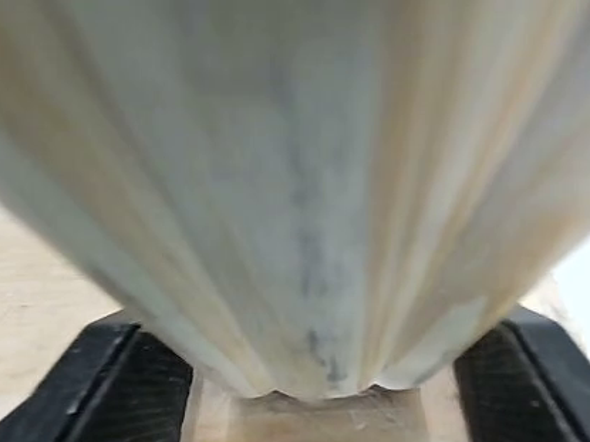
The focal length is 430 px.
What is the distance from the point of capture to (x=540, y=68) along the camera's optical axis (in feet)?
0.153

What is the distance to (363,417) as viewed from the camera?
8.5cm

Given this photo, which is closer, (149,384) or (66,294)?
(149,384)

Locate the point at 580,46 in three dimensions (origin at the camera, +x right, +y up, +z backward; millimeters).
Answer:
(30, 18, -46)

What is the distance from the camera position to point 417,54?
4.6 cm

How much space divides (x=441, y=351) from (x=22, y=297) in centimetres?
10.6

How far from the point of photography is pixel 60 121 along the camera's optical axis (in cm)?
5.3

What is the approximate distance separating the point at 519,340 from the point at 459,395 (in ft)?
0.089

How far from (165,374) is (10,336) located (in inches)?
2.21

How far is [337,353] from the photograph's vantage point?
0.220 ft

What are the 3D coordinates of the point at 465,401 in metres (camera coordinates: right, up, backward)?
(0.034, -0.036, -0.081)

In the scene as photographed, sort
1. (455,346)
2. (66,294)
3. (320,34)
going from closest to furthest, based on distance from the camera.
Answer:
(320,34)
(455,346)
(66,294)

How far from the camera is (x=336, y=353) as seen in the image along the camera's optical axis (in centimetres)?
6.7

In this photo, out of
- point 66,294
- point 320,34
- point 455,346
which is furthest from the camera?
point 66,294

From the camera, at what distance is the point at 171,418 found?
0.077 meters

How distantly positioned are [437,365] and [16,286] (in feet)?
0.356

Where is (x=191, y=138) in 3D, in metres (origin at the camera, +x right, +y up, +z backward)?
(-0.012, 0.009, -0.052)

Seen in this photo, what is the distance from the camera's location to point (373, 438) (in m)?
0.081

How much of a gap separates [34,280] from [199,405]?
2.37 inches

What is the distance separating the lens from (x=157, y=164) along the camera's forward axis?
0.175 feet

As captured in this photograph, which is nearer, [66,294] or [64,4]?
[64,4]

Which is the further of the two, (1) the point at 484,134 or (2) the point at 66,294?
(2) the point at 66,294

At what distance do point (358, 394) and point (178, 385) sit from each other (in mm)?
36
